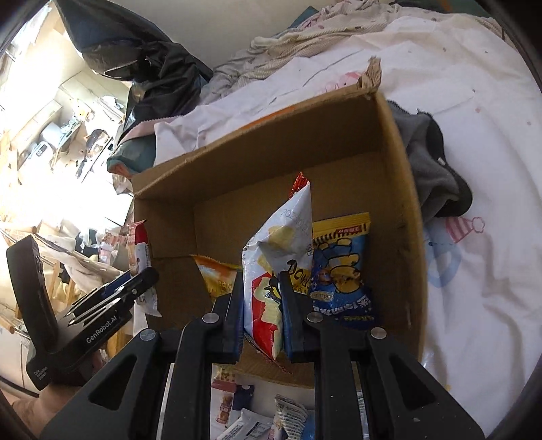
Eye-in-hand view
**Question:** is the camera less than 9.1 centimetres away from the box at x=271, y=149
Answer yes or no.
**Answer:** No

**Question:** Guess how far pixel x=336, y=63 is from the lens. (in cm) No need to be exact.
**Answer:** 41 centimetres

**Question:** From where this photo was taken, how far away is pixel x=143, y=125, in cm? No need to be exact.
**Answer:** 49 centimetres

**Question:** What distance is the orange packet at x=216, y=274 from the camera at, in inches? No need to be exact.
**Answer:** 8 inches

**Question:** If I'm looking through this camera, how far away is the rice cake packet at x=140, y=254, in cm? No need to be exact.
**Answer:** 19 centimetres

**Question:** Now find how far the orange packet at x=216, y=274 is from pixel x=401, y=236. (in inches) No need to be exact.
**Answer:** 7 inches

